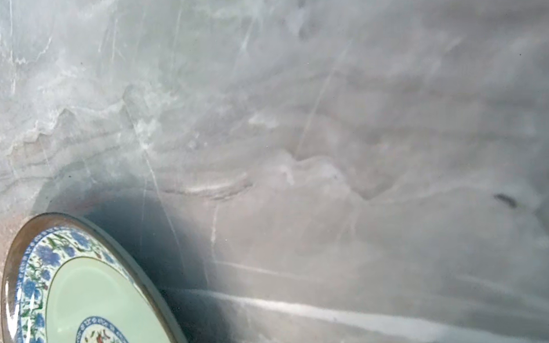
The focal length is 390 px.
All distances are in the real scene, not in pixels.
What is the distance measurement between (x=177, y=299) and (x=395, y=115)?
9.1 cm

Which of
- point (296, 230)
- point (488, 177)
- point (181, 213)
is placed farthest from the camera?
point (181, 213)

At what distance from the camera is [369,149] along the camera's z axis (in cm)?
9.8

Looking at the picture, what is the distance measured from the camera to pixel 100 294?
15.2 cm

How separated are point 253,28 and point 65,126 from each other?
10.1cm

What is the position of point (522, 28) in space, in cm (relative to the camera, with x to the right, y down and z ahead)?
(4.2, -2.3, 8.4)

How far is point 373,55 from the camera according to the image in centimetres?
9.6

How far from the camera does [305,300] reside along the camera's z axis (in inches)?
4.31

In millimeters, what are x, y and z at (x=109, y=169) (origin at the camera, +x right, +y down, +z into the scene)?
(-66, -1, 147)

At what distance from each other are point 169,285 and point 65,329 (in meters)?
0.079

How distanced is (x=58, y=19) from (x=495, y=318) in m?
0.174

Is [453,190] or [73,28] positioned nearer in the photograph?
[453,190]

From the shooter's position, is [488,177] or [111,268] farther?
[111,268]

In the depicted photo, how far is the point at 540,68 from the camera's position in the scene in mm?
83

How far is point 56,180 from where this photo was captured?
168 mm

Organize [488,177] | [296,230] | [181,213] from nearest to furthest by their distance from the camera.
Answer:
1. [488,177]
2. [296,230]
3. [181,213]

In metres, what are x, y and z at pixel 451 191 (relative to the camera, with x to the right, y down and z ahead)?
(0.035, 0.004, 0.091)

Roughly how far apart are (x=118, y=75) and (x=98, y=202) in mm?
50

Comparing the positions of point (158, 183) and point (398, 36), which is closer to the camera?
point (398, 36)

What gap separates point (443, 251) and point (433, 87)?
32mm

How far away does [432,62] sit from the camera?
0.298ft

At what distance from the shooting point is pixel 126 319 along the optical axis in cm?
14.5

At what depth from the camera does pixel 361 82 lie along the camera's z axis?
98 mm
